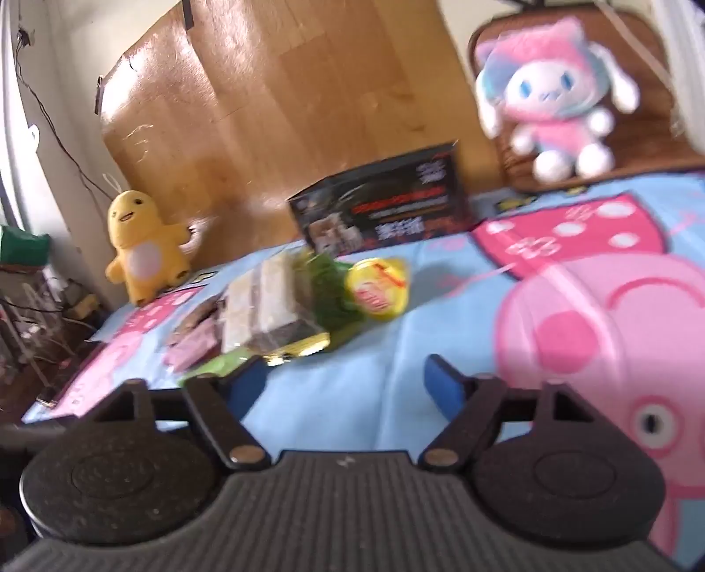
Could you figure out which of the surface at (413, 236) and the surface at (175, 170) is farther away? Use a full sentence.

Of the surface at (413, 236) and the surface at (175, 170), the one farther from the camera is the surface at (175, 170).

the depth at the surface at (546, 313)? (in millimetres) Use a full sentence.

The distance between the lens and the surface at (546, 313) is 182 millimetres.

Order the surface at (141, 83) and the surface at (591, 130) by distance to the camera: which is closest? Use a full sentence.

In the comparison between the surface at (141, 83) and the surface at (591, 130), the closer to the camera is the surface at (591, 130).

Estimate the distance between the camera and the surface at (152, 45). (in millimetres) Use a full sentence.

The surface at (152, 45) appears at a camera distance of 397 millimetres.

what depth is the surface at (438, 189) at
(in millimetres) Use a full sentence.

Along the camera's viewing axis, the surface at (438, 189) is 324 millimetres out.

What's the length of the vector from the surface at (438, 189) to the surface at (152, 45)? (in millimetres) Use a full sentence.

The surface at (438, 189) and the surface at (152, 45) are 561 millimetres apart.

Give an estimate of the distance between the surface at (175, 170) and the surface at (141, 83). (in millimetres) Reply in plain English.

Straight-line distance, the surface at (175, 170) to the surface at (141, 83): 197 millimetres.

